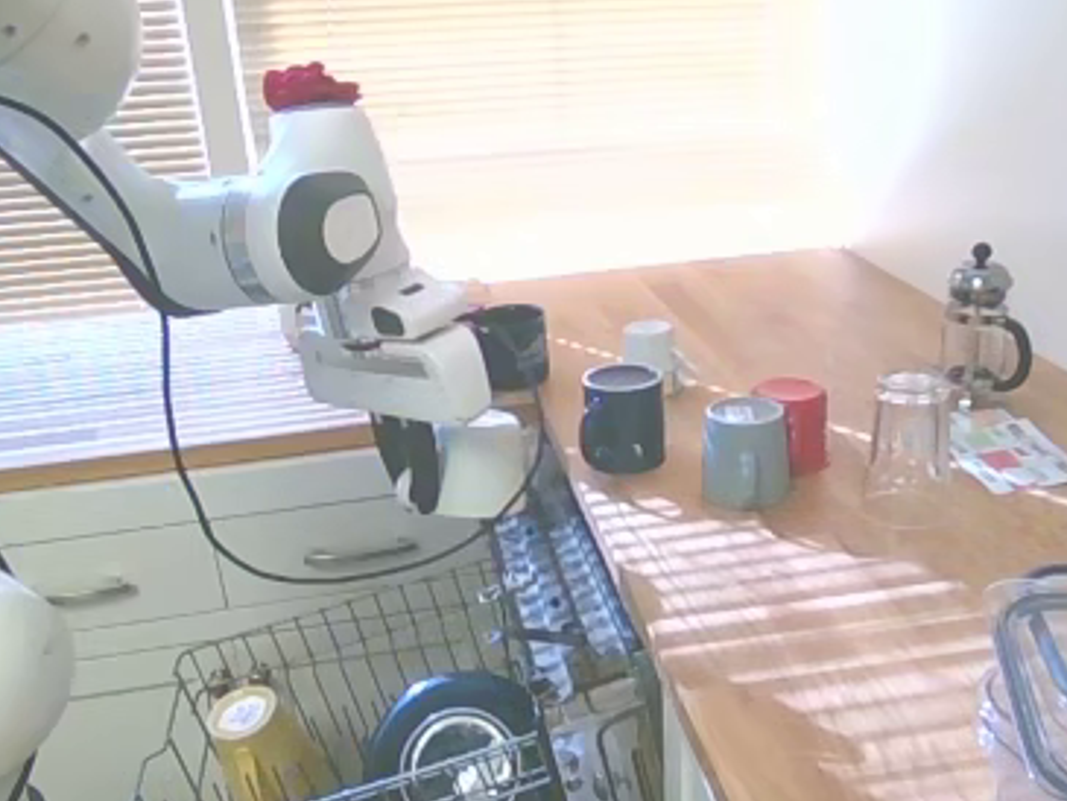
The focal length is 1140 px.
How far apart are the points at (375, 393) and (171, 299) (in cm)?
18.6
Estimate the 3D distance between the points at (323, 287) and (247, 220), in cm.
6.8
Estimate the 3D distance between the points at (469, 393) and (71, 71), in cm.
37.8
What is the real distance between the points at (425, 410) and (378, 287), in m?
0.10
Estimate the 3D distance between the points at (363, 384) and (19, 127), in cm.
37.2
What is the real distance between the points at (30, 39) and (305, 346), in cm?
43.1
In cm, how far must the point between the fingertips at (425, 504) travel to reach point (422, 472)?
4.3
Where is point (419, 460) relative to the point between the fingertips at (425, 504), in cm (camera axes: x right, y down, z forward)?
0.1, -3.9, -3.9
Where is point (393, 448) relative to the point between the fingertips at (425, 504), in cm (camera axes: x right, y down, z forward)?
-2.4, -4.9, -2.5
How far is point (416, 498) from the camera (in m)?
1.00
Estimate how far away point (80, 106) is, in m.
0.62
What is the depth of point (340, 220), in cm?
80.3
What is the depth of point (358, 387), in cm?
96.6
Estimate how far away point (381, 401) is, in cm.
95.3
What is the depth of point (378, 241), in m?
0.84
